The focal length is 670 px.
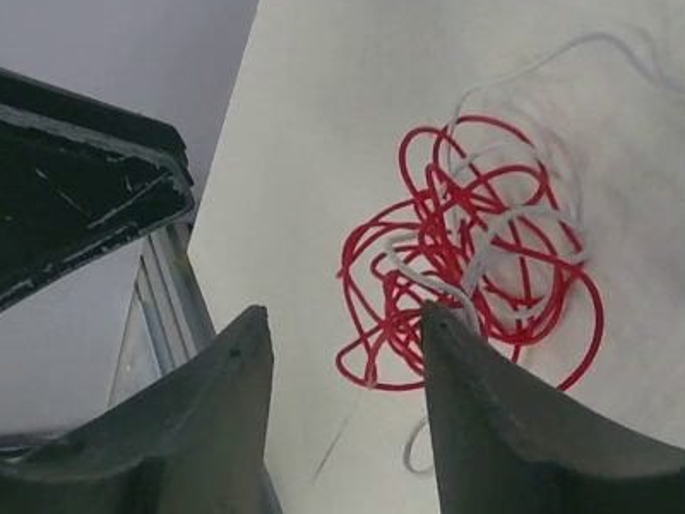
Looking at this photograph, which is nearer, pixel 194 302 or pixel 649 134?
pixel 649 134

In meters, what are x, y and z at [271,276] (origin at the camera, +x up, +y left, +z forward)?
(-0.010, 0.038, 0.357)

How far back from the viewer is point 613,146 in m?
0.173

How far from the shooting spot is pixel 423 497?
248mm

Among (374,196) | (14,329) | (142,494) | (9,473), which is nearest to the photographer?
(9,473)

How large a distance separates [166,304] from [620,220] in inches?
15.71

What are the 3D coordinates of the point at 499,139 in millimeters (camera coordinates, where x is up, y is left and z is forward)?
(37, -50, 209)

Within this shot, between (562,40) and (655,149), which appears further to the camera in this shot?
(562,40)

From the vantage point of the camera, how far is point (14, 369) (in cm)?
59.8

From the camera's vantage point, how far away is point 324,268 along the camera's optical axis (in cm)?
30.7

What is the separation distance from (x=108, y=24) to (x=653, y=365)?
0.374 metres

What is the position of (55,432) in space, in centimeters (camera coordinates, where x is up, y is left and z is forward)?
(-17.6, 28.9, 68.0)

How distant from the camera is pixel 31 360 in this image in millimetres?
597

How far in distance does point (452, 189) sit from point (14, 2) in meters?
0.304

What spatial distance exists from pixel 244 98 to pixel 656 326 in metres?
0.281

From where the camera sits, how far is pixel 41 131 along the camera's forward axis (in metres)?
0.122

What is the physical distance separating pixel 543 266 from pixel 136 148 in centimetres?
12.0

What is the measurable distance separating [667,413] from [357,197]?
153 mm

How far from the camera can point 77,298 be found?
57.3 cm

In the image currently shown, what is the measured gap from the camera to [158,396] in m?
0.093

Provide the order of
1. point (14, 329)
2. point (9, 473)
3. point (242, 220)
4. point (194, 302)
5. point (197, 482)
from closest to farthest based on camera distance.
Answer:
point (9, 473) → point (197, 482) → point (242, 220) → point (194, 302) → point (14, 329)

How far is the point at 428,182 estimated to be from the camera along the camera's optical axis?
9.21 inches
